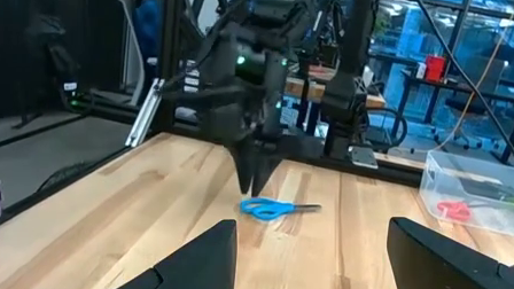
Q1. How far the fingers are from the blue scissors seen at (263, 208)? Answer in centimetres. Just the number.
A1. 43.4

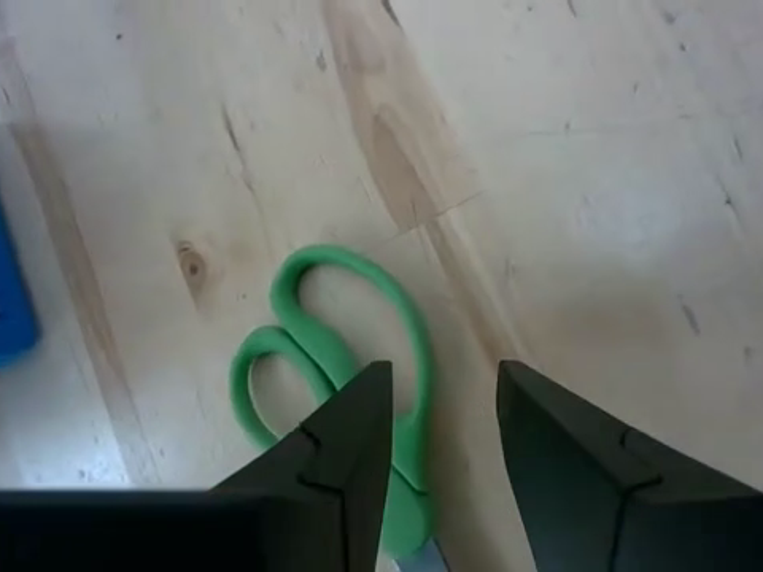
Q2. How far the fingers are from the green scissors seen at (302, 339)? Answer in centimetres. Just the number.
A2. 4.5

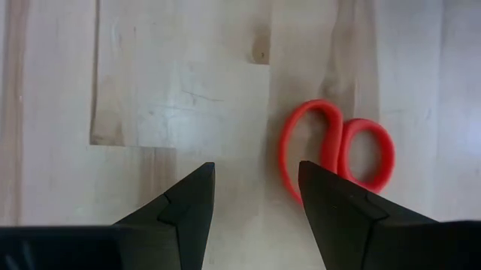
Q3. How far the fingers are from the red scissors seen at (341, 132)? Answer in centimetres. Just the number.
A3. 4.7

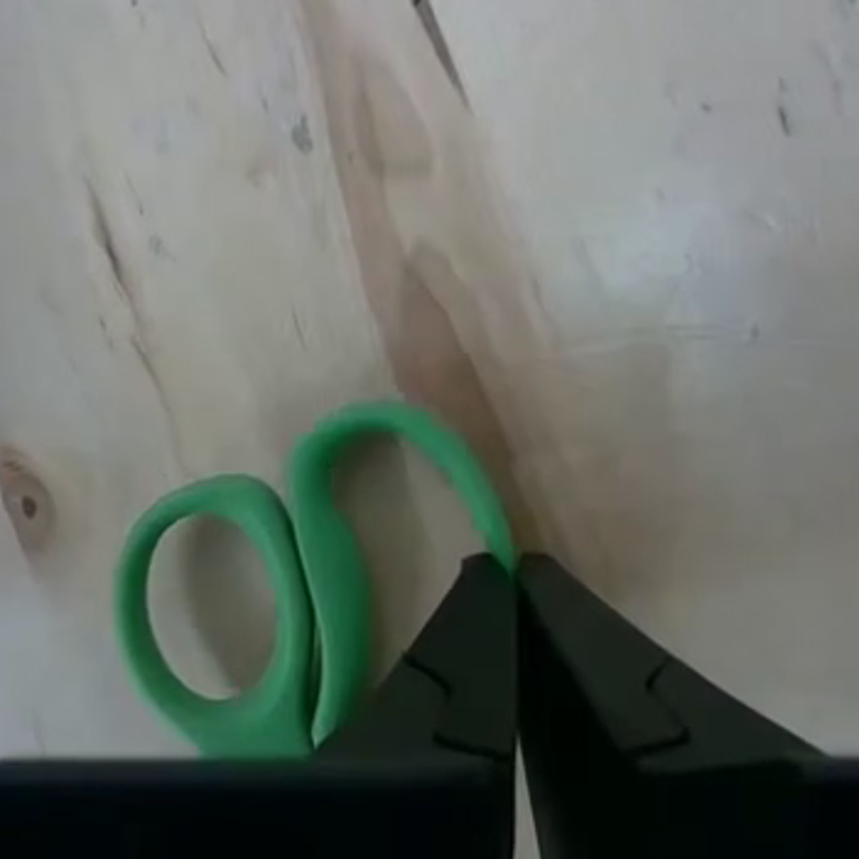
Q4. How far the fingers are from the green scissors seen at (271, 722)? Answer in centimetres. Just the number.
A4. 3.7

